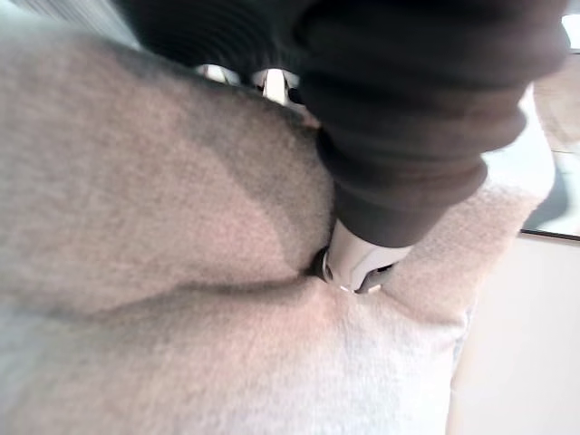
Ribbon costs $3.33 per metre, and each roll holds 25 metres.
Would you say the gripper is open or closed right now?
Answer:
The visible fingertip is pressed into something, so it's hard to tell whether the gripper is open or closed.
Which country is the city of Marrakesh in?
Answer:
Morocco
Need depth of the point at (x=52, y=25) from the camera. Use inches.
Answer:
3.1 inches
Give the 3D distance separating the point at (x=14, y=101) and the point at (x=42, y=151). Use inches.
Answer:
0.6 inches
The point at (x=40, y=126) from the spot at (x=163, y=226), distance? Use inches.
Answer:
1.8 inches
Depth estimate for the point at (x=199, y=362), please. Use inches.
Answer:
3.6 inches
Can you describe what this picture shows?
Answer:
A close-up of black ribbed robot parts with a metallic tip pressing a crease into soft grey fabric, with a pale surface off to the right.
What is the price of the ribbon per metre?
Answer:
$3.33 per metre
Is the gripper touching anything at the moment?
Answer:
Yes, its metallic tip is pressing into a grey fabric surface.
